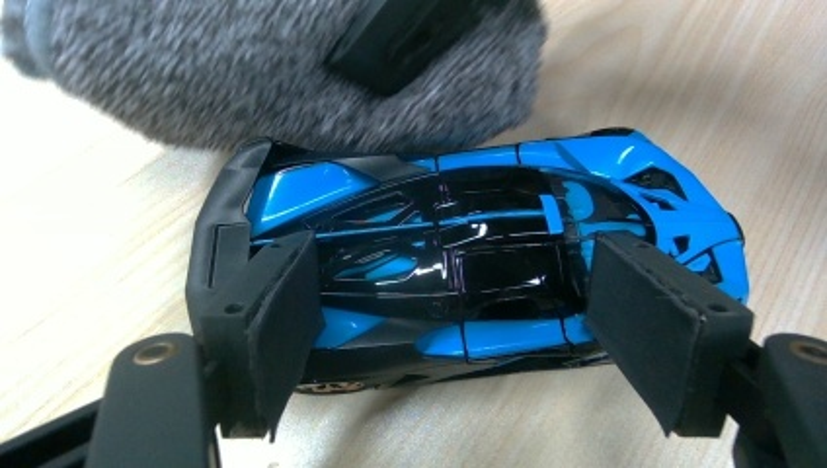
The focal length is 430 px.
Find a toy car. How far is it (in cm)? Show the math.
Pixel: (457, 231)
Endpoints: (477, 150), (501, 373)
Size in pixels = √((501 - 477)² + (373 - 150)²) = 224 px
Actual size ≈ 6.4 cm
Distance = focal length · actual size / size in pixels = 430 · 6.4 / 224 = 12.3 cm
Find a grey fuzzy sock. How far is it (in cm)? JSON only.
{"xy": [201, 71], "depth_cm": 10.9}
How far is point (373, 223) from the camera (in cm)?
11.5
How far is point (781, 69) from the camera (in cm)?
18.2
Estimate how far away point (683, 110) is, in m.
0.17
